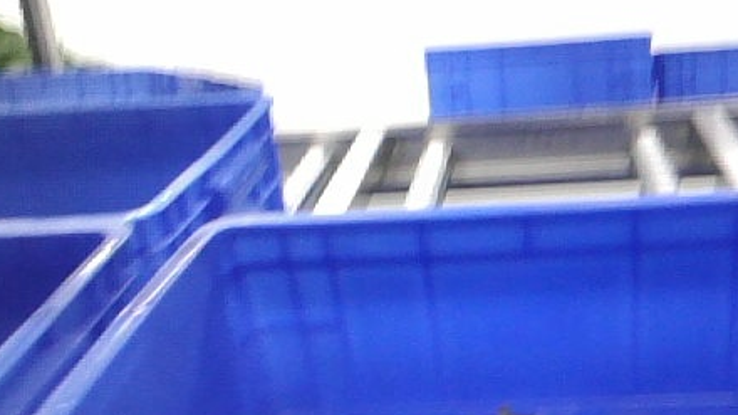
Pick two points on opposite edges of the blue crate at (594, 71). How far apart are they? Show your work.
True span ≈ 41.7 cm
Edges: (429, 84), (652, 70)
Span in pixels = √((652 - 429)² + (84 - 70)²) = 223 px
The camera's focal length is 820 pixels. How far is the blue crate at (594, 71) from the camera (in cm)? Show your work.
Distance = focal length × true span / span in pixels = 820 × 41.7 / 223 = 153.3 cm
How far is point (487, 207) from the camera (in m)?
0.537
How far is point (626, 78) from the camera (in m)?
1.543
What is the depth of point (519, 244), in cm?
54.0
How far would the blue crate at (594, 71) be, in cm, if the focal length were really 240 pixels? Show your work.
Distance = focal length × true span / span in pixels = 240 × 41.7 / 223 = 44.9 cm
